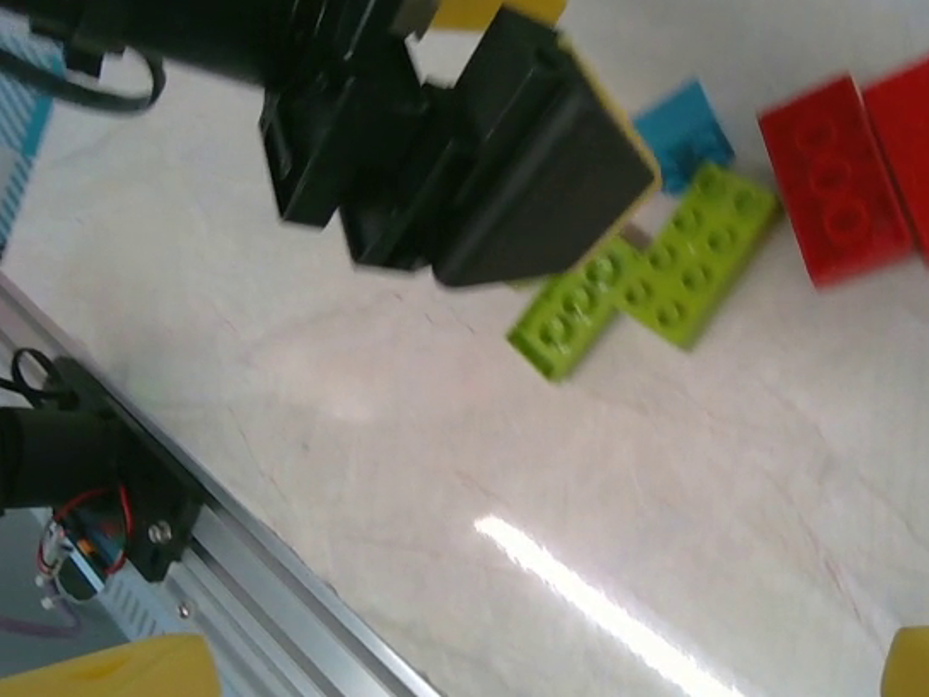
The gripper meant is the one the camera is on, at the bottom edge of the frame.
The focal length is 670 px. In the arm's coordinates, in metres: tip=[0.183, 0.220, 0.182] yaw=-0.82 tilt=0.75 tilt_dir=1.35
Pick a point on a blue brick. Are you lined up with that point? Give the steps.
Blue brick: at (678, 128)
Going straight down, the gripper lands at: (764, 564)
Gap right in the picture: about -0.016 m
Gap up in the picture: about 0.156 m
Picture right, in the arm's axes = (cos(yaw), sin(yaw)) = (cos(-0.82), sin(-0.82)) = (0.682, -0.731)
Picture up, in the arm's axes = (-sin(yaw), cos(yaw)) = (0.731, 0.682)
Move = gap right * picture right + gap up * picture up = -0.016 * (0.682, -0.731) + 0.156 * (0.731, 0.682) = (0.103, 0.118) m
New position = tip + move = (0.183, 0.220) + (0.103, 0.118) = (0.286, 0.338) m
Length of the move = sqrt(0.103^2 + 0.118^2) = 0.157 m
Lined up (within 0.02 m)? 0.157 >= 0.02, so no
